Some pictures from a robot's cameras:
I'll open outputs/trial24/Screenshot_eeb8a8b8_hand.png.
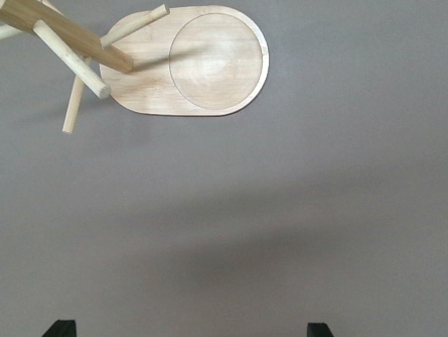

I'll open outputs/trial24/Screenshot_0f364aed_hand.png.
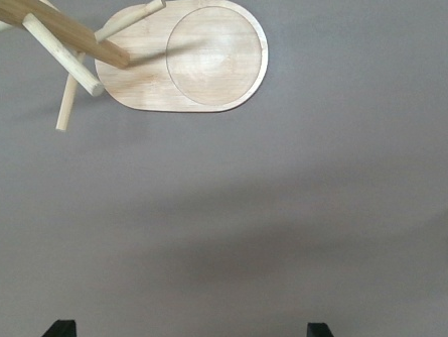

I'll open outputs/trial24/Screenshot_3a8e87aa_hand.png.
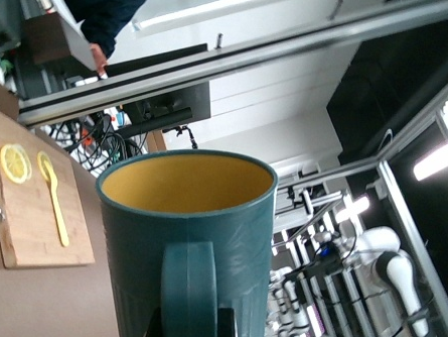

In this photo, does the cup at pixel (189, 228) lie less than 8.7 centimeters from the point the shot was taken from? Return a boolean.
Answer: false
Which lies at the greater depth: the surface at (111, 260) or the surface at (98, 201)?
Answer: The surface at (98, 201), I'd say.
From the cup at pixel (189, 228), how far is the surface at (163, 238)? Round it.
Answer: It's about 1 centimeter.
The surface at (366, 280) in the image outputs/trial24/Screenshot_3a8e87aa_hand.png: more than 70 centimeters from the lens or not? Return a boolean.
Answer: true
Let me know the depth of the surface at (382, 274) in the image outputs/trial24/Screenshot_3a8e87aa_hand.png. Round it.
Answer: Approximately 106 centimeters.
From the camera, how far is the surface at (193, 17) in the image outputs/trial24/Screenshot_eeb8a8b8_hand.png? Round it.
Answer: 50 centimeters from the camera.
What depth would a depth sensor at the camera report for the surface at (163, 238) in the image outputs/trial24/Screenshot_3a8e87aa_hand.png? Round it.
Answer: Maybe 13 centimeters.
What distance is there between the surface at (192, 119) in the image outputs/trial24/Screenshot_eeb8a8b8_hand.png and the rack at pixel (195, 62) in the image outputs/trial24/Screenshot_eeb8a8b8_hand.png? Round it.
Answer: About 7 centimeters.
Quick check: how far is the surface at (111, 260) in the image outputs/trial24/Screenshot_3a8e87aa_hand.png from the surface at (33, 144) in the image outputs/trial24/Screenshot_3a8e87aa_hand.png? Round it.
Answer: roughly 61 centimeters
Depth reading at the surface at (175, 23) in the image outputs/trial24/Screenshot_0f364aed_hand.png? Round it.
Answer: Approximately 49 centimeters.
